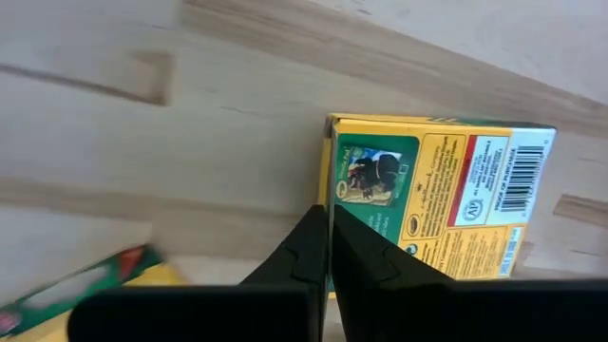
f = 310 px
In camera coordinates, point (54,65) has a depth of 9.3cm.
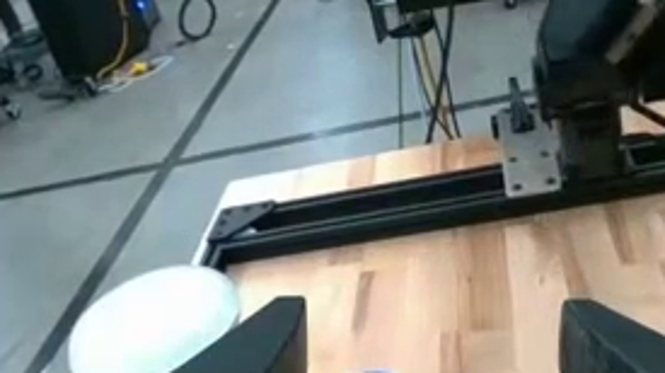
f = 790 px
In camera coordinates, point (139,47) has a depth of 468.6cm.
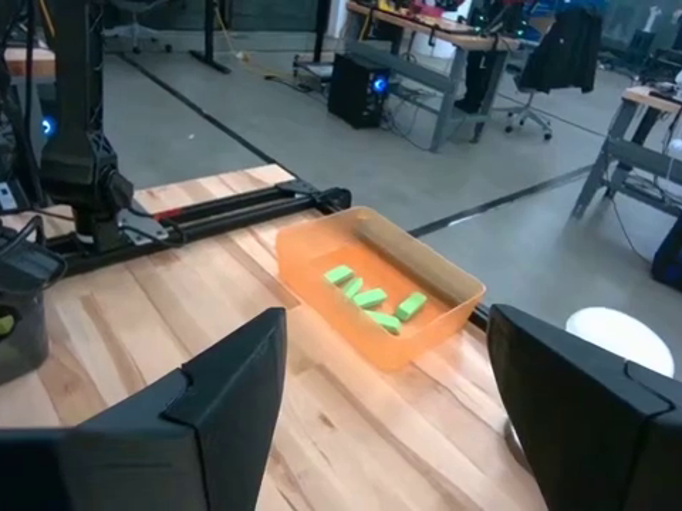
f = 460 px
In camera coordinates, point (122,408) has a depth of 6.3cm.
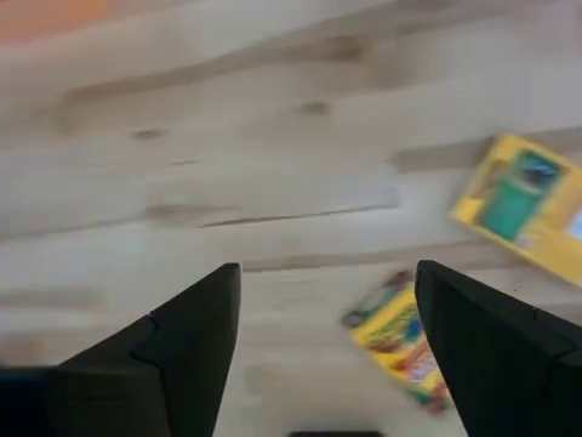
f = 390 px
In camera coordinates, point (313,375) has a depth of 35.3cm.
